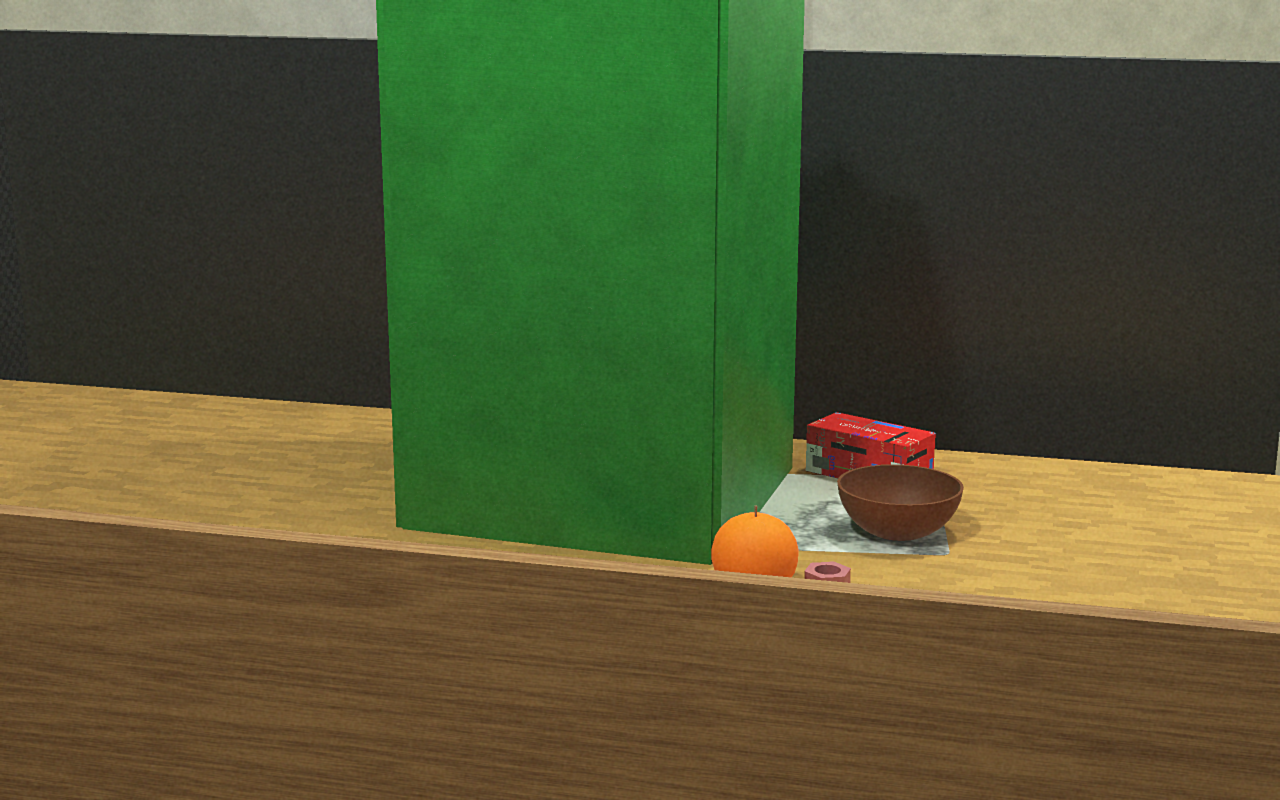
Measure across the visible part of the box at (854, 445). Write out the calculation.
Real span ≈ 14.1 cm
Endpoints: (806, 445), (934, 445)
Apparent span = 934 − 806 = 128 px
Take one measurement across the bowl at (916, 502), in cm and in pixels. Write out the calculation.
Real span ≈ 11.4 cm
Endpoints: (841, 499), (957, 505)
Apparent span = √((957 − 841)² + (505 − 499)²) = 116 px
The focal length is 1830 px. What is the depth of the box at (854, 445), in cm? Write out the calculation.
Depth = focal length × real span ÷ apparent span = 1830 × 14.1 ÷ 128 = 201.6 cm
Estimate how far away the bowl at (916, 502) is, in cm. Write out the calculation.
Depth = focal length × real span ÷ apparent span = 1830 × 11.4 ÷ 116 = 179.8 cm
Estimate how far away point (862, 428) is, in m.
2.007
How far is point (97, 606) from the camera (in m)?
1.502
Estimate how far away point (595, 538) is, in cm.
179.4
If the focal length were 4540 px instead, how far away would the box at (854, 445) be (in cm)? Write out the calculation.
Depth = focal length × real span ÷ apparent span = 4540 × 14.1 ÷ 128 = 500.1 cm
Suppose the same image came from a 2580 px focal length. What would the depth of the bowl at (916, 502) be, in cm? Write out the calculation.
Depth = focal length × real span ÷ apparent span = 2580 × 11.4 ÷ 116 = 253.6 cm
